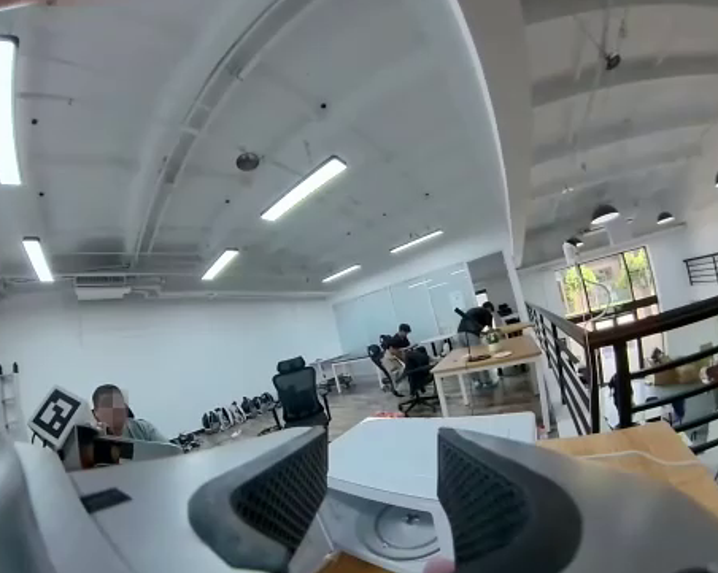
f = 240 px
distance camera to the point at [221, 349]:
4418 mm
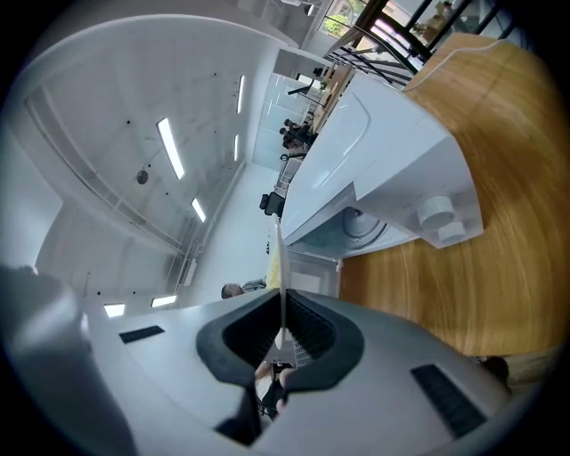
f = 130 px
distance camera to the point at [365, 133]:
124 mm
